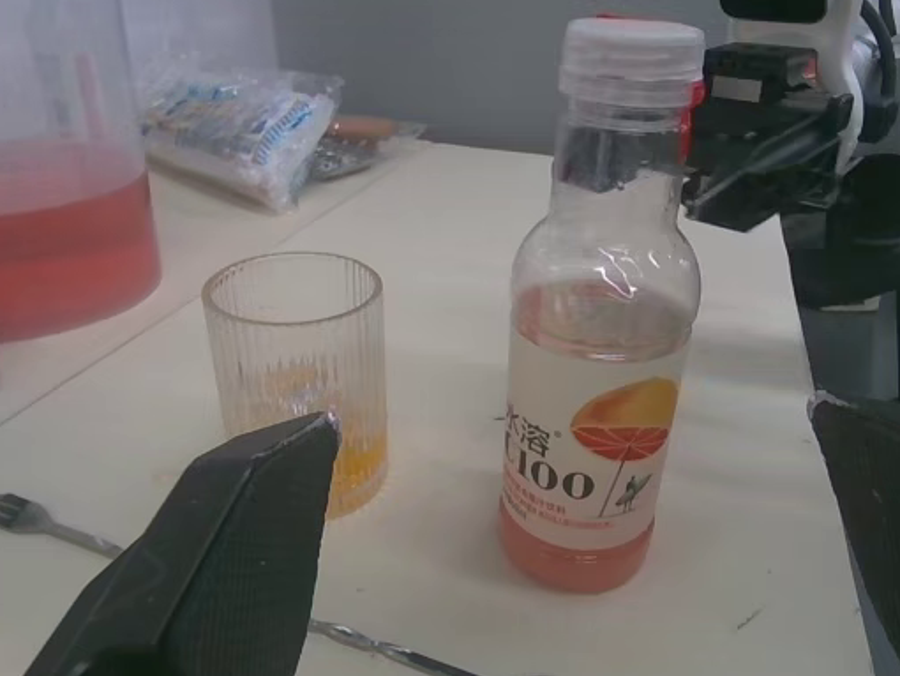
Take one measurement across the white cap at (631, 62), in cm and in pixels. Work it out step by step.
True size ≈ 3.9 cm
Edge pixels: (563, 57), (702, 68)
Apparent size = √((702 - 563)² + (68 - 57)²) = 139 px
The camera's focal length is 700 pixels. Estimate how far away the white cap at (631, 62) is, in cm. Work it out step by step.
Depth = focal length × true size / apparent size = 700 × 3.9 / 139 = 19.6 cm
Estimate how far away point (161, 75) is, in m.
0.668
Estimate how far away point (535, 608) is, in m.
0.253
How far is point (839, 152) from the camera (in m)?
0.248
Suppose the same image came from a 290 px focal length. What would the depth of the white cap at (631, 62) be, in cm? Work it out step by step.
Depth = focal length × true size / apparent size = 290 × 3.9 / 139 = 8.1 cm
